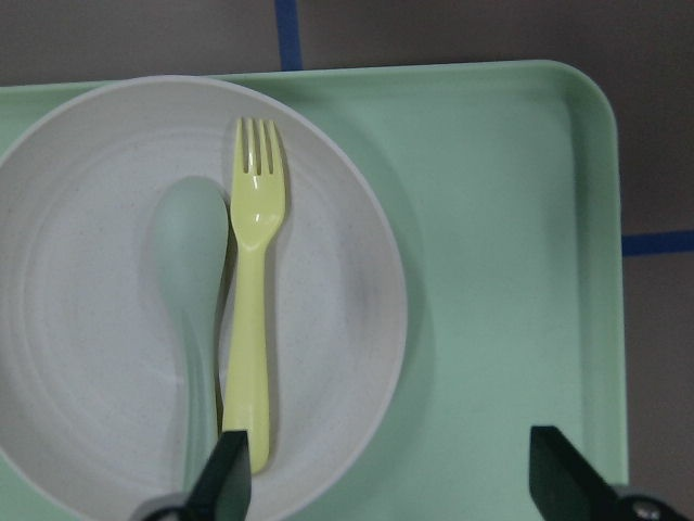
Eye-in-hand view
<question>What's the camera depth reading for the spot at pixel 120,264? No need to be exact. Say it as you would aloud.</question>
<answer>Twenty-four centimetres</answer>
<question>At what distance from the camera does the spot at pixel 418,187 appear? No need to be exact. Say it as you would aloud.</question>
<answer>Twenty-four centimetres</answer>
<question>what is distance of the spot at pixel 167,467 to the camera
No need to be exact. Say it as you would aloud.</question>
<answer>Twenty-five centimetres</answer>
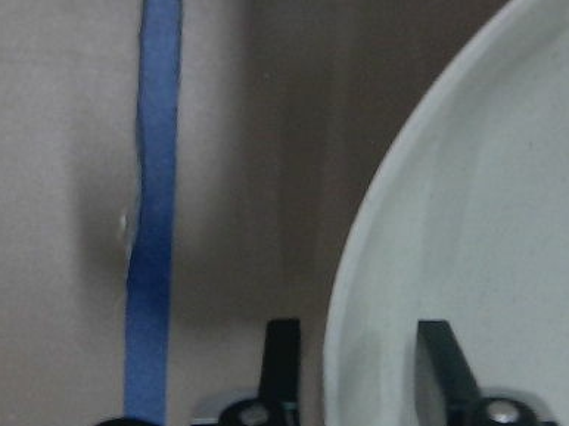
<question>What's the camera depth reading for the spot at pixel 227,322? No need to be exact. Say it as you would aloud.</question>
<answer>Seventeen centimetres</answer>
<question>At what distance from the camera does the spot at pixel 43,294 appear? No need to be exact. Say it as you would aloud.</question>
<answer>Seventeen centimetres</answer>
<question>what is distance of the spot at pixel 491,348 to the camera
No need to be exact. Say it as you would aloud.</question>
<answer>Seventeen centimetres</answer>
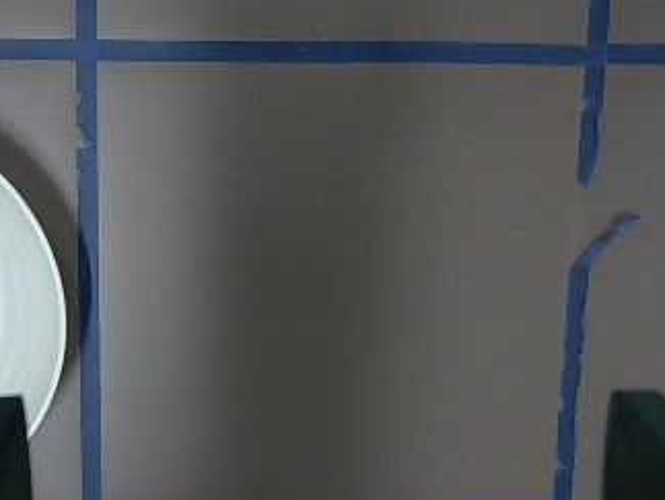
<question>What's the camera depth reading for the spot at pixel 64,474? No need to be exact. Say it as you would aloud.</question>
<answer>Forty-eight centimetres</answer>
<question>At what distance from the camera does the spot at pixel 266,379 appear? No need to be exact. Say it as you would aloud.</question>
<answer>Forty-eight centimetres</answer>
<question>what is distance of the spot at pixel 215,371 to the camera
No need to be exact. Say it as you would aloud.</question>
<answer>Forty-eight centimetres</answer>
